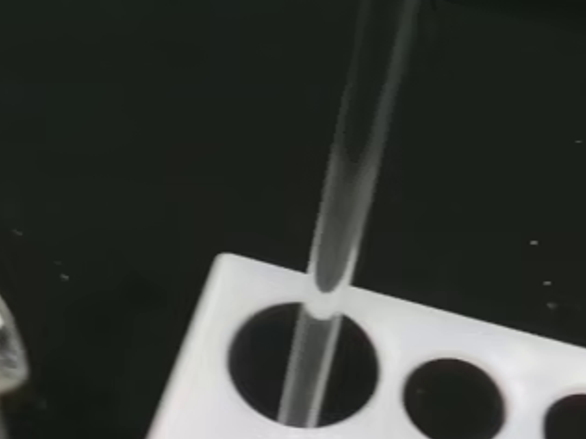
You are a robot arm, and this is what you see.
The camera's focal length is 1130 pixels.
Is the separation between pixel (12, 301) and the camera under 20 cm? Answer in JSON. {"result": false}
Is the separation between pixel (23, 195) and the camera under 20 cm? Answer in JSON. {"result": false}
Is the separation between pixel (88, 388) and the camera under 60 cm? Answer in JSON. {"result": true}
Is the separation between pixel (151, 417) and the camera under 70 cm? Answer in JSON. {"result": true}
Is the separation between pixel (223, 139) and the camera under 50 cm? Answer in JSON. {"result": true}
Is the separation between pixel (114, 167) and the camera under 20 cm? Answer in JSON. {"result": false}
